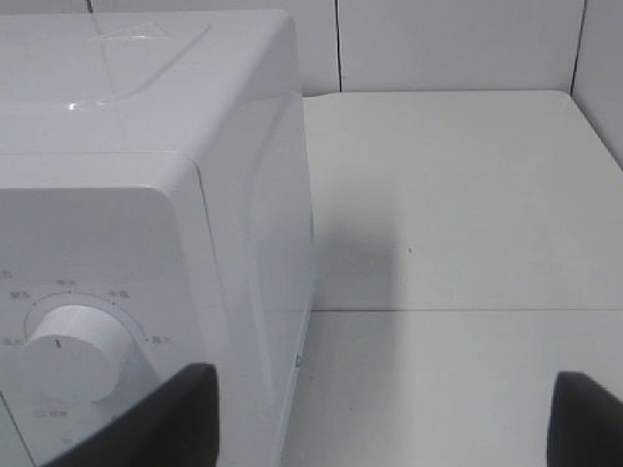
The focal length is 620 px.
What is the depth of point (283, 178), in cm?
41.4
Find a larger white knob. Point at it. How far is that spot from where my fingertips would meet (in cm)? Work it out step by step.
Where the fingertips would meet: pixel (390, 410), depth ≈ 12.0 cm
Larger white knob: pixel (77, 353), depth ≈ 23.5 cm
Ahead = object depth − fingertip depth = 23.5 − 12.0 = 11.5 cm
Right of the fingertips ≈ -11.7 cm
Down from the fingertips ≈ 0.8 cm
Total distance = √(ahead² + right² + down²) = √(11.5² + (-11.7)² + 0.8²) = 16.4 cm
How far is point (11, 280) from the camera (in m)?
0.238
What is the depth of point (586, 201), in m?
0.705
